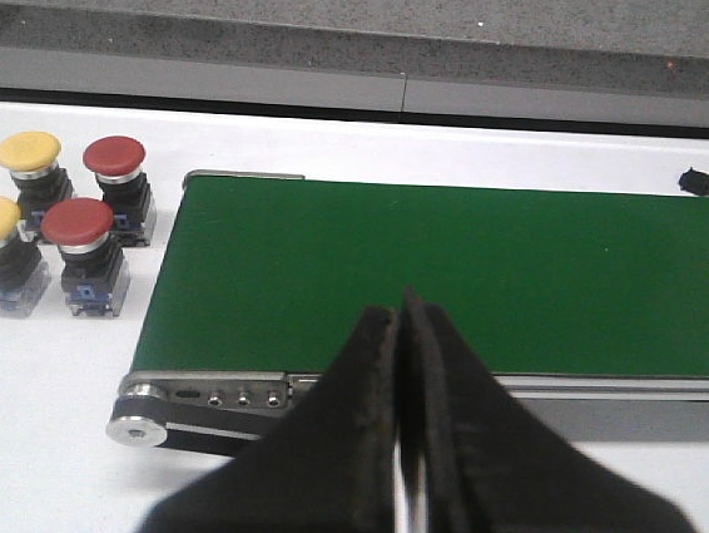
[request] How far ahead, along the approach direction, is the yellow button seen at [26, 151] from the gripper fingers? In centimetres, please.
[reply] 29.8 centimetres
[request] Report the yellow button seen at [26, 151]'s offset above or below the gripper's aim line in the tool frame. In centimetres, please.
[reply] 3.6 centimetres down
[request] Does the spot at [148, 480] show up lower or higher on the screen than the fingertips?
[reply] lower
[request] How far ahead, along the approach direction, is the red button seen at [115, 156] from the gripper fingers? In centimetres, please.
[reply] 30.3 centimetres
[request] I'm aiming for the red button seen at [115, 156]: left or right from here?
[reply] left
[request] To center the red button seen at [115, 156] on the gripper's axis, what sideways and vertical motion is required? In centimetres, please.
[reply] 18.3 centimetres left, then 4.1 centimetres down
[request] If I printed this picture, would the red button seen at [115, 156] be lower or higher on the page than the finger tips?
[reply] higher
